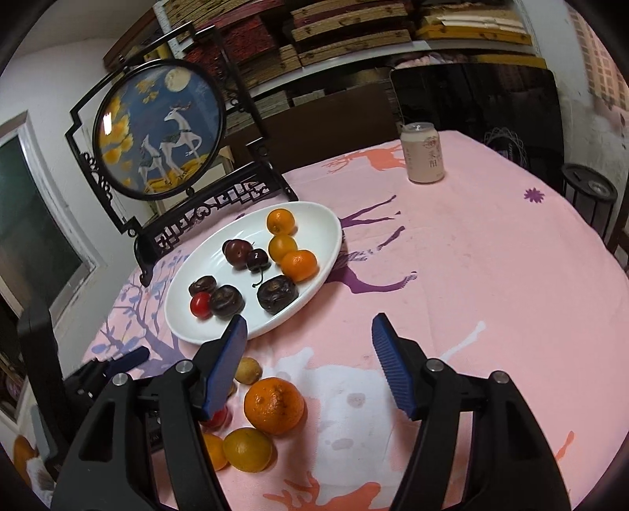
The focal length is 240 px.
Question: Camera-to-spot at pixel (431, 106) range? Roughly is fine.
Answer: 799 millimeters

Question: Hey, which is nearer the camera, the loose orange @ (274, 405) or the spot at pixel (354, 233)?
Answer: the loose orange @ (274, 405)

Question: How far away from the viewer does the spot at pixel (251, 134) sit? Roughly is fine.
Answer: 1082 millimeters

